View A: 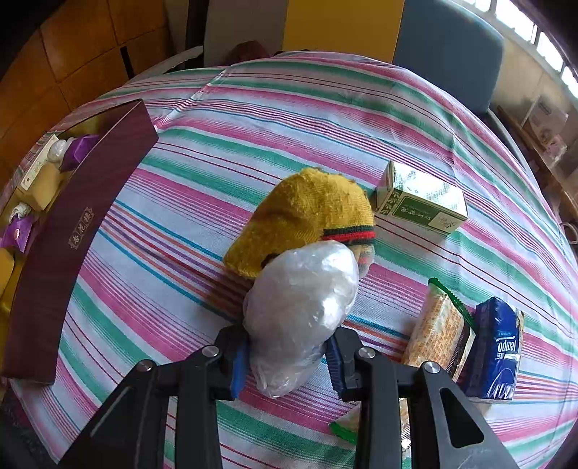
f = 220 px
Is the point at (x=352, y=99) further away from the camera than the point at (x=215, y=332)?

Yes.

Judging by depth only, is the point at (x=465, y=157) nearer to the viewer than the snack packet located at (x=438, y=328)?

No.

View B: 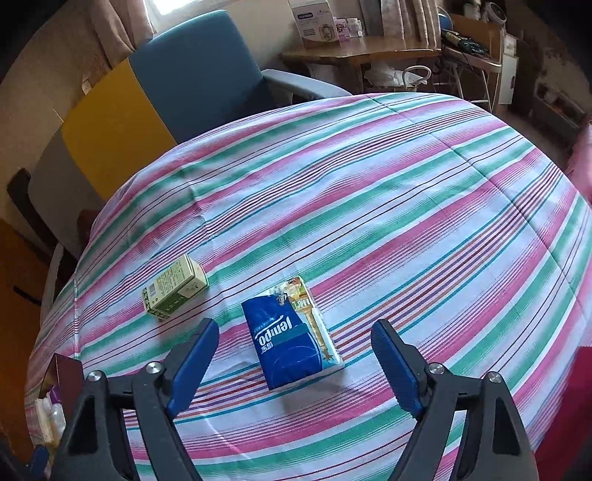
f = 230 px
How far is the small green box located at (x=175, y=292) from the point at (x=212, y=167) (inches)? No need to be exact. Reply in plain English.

The 3D distance between the small green box located at (x=175, y=292) and the point at (x=212, y=167) comes to 7in.

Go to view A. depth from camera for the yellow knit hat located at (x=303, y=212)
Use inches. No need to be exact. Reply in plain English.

The yellow knit hat located at (x=303, y=212) sits 4in from the camera.

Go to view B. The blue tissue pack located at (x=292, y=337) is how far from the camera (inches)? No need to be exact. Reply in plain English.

The distance between the lens and the blue tissue pack located at (x=292, y=337) is 6in.

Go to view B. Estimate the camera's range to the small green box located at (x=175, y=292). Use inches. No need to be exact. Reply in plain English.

The picture puts the small green box located at (x=175, y=292) at a depth of 8in.

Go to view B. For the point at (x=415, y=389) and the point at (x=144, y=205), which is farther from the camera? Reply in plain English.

Seen from the camera, of the point at (x=415, y=389) and the point at (x=144, y=205) the further one is the point at (x=144, y=205).

